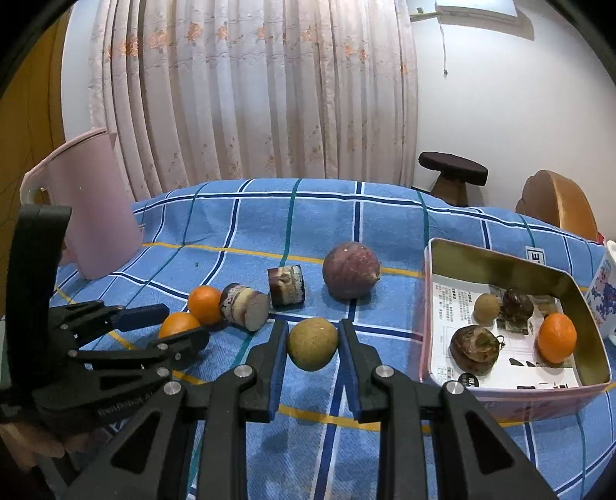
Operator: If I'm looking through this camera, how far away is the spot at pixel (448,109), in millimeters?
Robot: ~1597 millimeters
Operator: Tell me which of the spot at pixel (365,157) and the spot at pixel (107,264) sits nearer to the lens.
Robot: the spot at pixel (107,264)
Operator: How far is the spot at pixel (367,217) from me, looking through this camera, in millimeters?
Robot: ~251 millimeters
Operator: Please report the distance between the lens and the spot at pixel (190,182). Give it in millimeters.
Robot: ~874 millimeters
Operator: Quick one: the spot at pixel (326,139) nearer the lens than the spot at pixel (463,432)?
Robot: nope
